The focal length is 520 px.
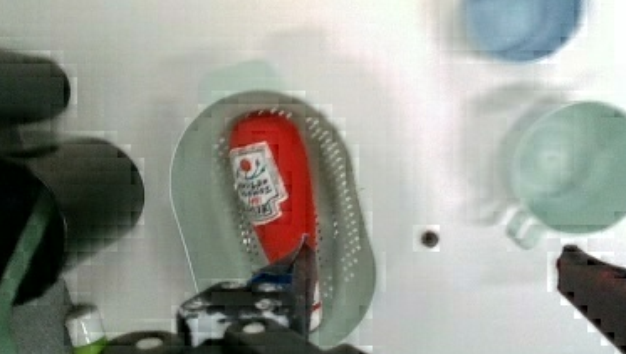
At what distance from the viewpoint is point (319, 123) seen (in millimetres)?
436

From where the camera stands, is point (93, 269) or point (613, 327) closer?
point (613, 327)

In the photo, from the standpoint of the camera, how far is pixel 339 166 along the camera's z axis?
439 millimetres

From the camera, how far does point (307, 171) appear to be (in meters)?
0.439

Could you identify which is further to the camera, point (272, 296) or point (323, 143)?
point (323, 143)

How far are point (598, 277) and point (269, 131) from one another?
31.4cm

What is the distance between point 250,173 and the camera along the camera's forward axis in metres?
0.431

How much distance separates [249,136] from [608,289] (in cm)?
32.6

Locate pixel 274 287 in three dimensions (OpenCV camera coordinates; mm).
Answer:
(-9, 27, 127)

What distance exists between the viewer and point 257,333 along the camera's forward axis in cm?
10.3

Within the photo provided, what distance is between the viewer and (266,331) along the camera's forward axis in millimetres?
104

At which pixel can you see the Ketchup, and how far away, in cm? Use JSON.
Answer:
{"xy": [267, 188], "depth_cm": 43.0}

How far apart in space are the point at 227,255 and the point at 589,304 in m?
0.343

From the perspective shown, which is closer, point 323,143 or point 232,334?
point 232,334

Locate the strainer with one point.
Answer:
(348, 222)

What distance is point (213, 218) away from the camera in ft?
1.486

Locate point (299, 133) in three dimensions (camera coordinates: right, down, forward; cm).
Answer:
(-1.1, -3.6, 43.6)

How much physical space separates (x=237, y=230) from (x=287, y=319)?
0.343 meters

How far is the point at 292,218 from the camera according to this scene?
1.421 feet
